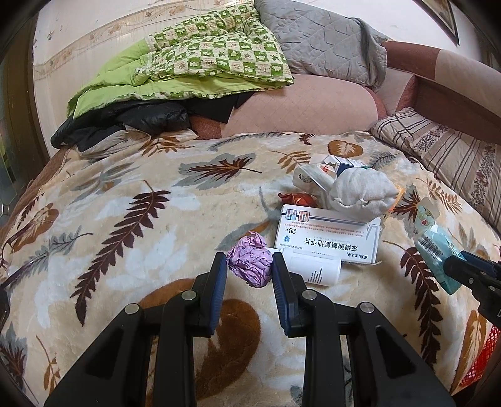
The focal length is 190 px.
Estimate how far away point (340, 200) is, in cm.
16.4
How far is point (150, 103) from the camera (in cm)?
40.0
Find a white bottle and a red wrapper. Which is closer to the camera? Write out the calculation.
White bottle: at (316, 271), depth ≈ 15.8 cm
Red wrapper: at (297, 199), depth ≈ 23.0 cm
Compare the depths: 15.8 < 23.0
Closer to the camera: white bottle
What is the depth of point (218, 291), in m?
0.08
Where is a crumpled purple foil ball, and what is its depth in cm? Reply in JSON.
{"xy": [250, 269], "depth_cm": 10.6}
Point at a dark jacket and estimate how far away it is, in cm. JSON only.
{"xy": [125, 122], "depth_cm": 38.7}
